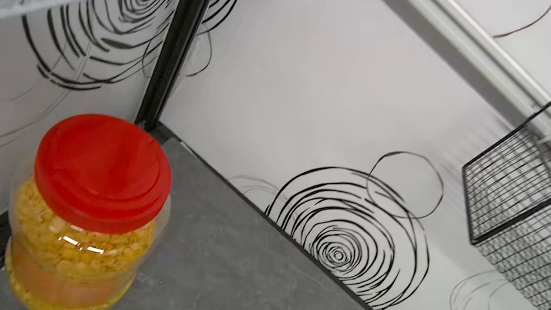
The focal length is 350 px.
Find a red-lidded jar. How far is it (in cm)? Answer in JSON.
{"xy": [89, 212], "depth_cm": 27.8}
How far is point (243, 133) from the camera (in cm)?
63.6
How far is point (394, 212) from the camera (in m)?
0.608
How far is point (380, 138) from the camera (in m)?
0.553
